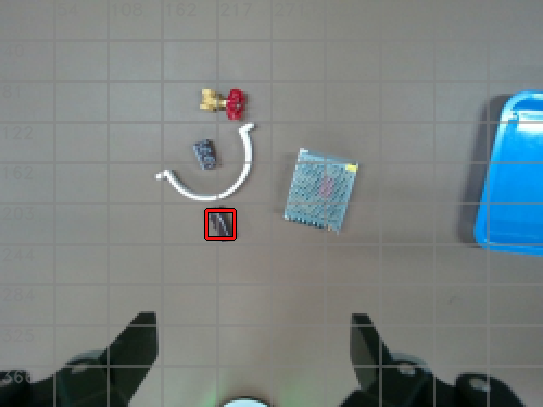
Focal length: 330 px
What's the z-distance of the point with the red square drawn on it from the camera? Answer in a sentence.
The camera's distance to the point with the red square drawn on it comes out to 59.7cm.
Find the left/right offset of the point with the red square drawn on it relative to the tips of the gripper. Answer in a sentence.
To be in line with the point with the red square drawn on it, the fingertips should slide 8.8cm to the left.
